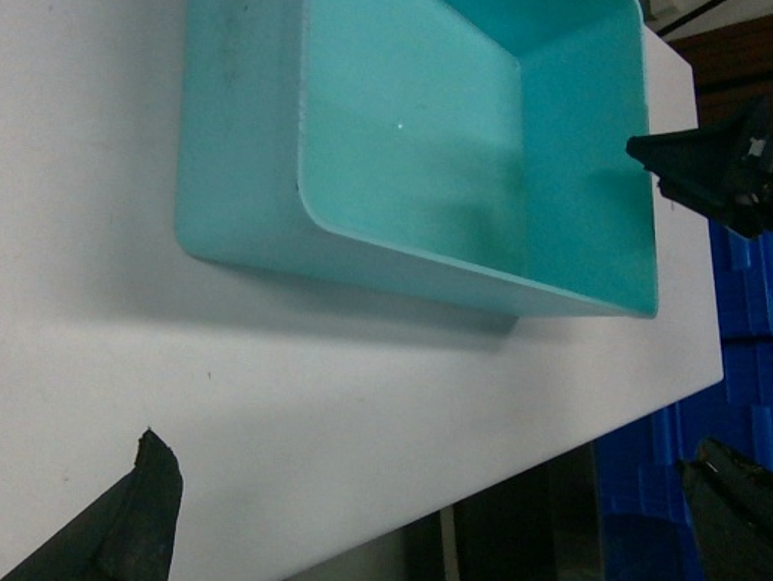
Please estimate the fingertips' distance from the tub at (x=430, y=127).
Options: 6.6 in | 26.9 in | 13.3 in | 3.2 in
13.3 in
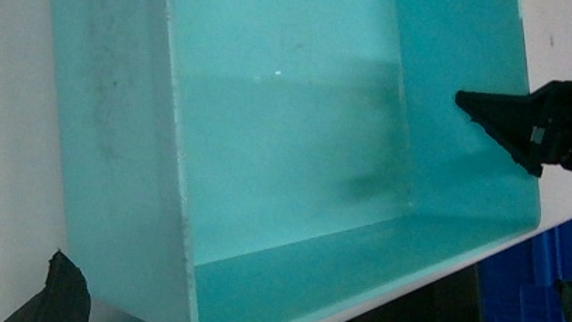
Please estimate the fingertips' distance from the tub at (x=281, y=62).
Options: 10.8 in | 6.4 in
10.8 in
